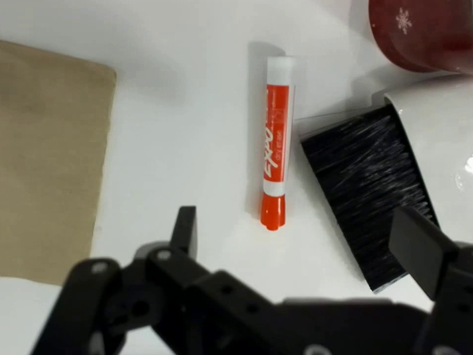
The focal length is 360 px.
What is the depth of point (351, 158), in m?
0.240
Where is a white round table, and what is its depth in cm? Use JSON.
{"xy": [183, 158], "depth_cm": 24.9}
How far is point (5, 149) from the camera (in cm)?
23.2
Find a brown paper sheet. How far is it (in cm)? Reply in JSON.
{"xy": [16, 158], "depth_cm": 23.5}
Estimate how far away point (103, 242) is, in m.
0.266
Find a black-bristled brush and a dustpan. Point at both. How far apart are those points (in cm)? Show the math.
Black-bristled brush: pixel (365, 192), depth ~ 25.0 cm
Dustpan: pixel (463, 148), depth ~ 24.0 cm
Gap in the image plane ~ 6.8 cm
Depth gap = 25.0 - 24.0 = 1.0 cm
Straight-line distance = sqrt(gap in the image plane**2 + depth gap**2) = sqrt(6.8**2 + 1.0**2) = 6.9 cm
